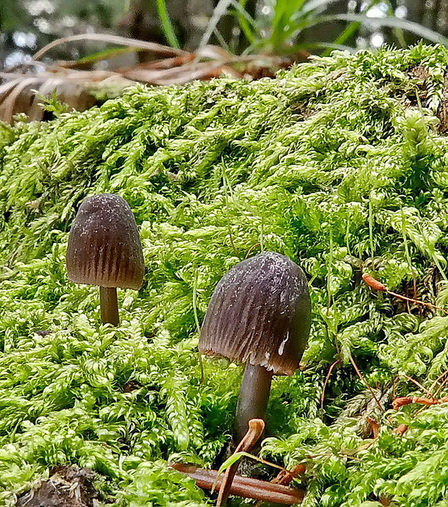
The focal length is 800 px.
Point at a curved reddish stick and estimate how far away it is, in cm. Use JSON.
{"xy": [243, 486], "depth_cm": 11.9}
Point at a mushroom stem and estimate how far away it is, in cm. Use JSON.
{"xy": [251, 398], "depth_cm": 12.9}
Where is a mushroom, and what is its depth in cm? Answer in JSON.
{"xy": [258, 327], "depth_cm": 12.2}
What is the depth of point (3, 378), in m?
0.141
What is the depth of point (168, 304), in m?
0.161
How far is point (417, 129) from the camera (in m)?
0.156
